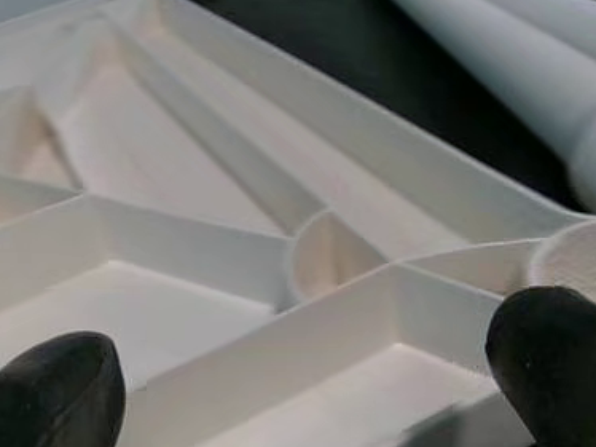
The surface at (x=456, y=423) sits 133 millimetres from the camera.
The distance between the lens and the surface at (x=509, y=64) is 281 millimetres.
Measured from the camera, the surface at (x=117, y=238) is 235 millimetres away.
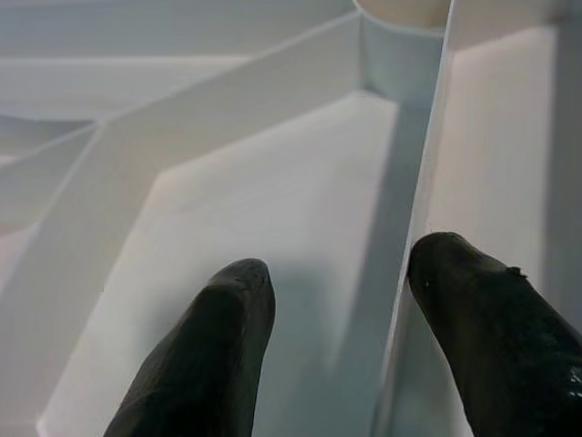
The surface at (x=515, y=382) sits 59 millimetres from the camera.
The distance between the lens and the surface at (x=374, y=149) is 164 millimetres.
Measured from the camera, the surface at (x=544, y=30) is 164 millimetres away.
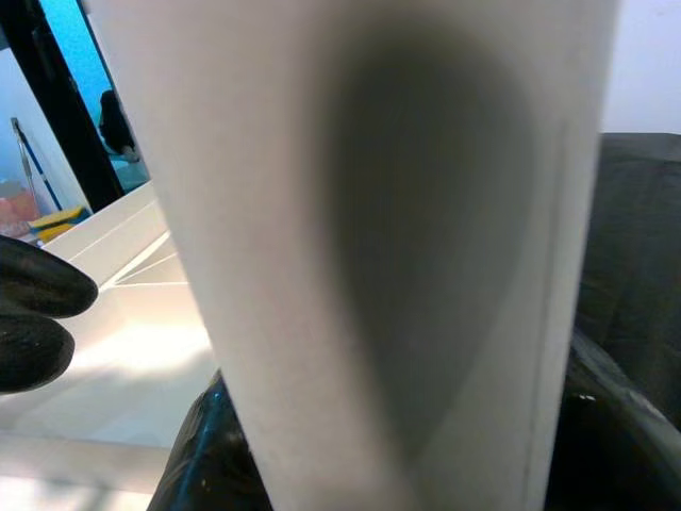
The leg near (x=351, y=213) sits 43 millimetres from the camera.
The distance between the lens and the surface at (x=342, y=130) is 41 millimetres.
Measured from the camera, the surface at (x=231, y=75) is 40 millimetres away.
